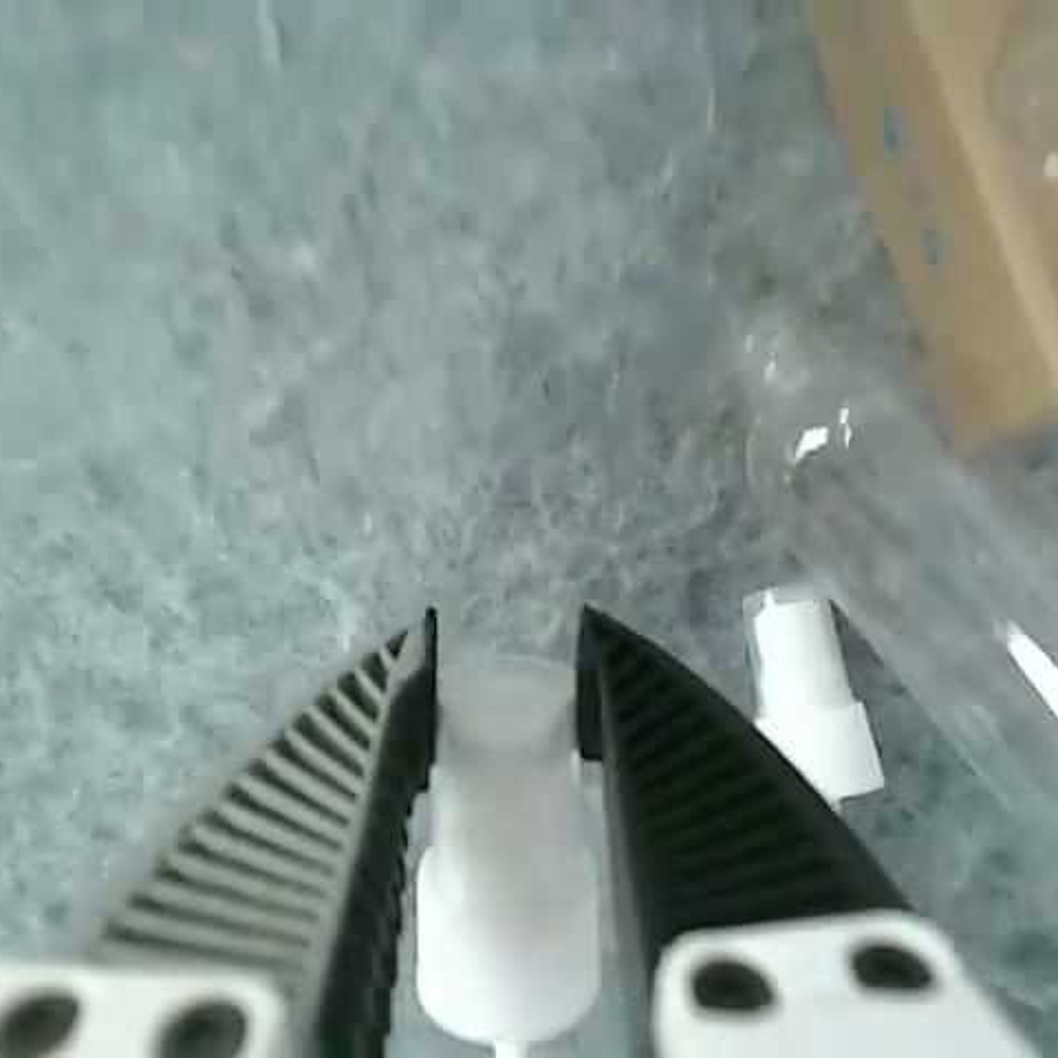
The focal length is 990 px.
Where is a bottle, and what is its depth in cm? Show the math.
Location: (1034, 655)
Endpoints: (868, 640), (1033, 497)
Span in pixels = sqrt((1033 - 868)^2 + (640 - 497)^2) = 218 px
Physical span: about 4.3 cm
Depth = focal length * physical span / span in pixels = 990 * 4.3 / 218 = 19.5 cm
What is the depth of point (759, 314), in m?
0.204
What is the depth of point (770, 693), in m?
0.197
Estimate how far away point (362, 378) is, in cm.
21.0
